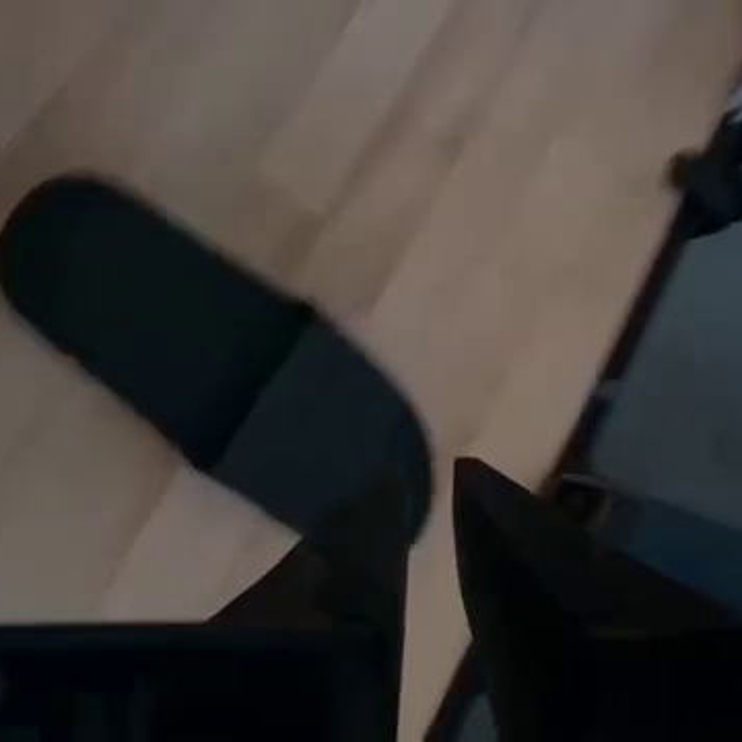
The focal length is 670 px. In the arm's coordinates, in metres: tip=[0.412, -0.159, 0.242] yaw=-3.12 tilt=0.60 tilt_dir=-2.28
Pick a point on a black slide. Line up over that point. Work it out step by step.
Black slide: at (200, 374)
Going straight down, the gripper lands at: (201, 457)
Error right in the picture ≈ 0.001 m
Error up in the picture ≈ 0.038 m
Picture right, in the arm's axes = (cos(yaw), sin(yaw)) = (cos(-3.12), sin(-3.12)) = (-1.000, -0.022)
Picture up, in the arm's axes = (-sin(yaw), cos(yaw)) = (0.022, -1.000)
Move = error right * picture right + error up * picture up = 0.001 * (-1.000, -0.022) + 0.038 * (0.022, -1.000) = (0.000, -0.038) m
Goal = tip + move = (0.412, -0.159) + (0.000, -0.038) = (0.412, -0.197) m
Length of the move = sqrt(0.000^2 + (-0.038)^2) = 0.038 m
Already lined up (within 0.02 m)? 0.038 >= 0.02, so no
